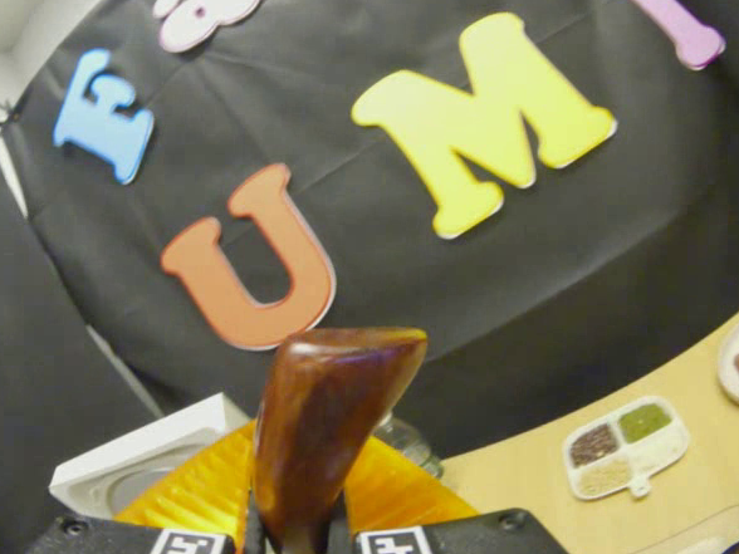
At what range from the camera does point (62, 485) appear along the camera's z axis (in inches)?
9.55

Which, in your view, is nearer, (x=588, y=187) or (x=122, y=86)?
(x=588, y=187)

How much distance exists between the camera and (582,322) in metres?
0.608

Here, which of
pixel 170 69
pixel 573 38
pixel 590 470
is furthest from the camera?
pixel 170 69

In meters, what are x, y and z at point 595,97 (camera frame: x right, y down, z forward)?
(0.399, -0.326, 0.538)

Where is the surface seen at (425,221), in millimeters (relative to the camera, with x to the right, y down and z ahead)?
(91, -98, 637)

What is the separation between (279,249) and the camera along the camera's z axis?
67.7cm

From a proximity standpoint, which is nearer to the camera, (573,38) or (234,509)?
(234,509)

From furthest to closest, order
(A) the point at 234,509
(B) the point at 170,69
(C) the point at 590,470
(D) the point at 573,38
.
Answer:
(B) the point at 170,69, (D) the point at 573,38, (C) the point at 590,470, (A) the point at 234,509

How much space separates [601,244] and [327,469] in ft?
2.117

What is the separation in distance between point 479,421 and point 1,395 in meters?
1.106

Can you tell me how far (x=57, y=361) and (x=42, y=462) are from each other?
12.54 inches

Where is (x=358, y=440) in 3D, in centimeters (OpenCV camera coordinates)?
(-0.1, 3.9, 7.9)

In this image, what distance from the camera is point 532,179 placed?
59.5 centimetres

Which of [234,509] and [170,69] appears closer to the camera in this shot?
[234,509]

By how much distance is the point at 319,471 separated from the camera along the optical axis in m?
0.079

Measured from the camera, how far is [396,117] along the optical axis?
0.617 meters

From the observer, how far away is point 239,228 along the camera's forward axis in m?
0.689

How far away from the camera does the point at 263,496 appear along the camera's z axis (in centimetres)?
8.3

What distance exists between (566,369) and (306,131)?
0.644 m

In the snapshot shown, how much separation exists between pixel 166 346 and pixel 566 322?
0.740 m

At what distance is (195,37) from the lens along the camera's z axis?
0.641 metres

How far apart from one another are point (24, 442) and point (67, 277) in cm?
50.5
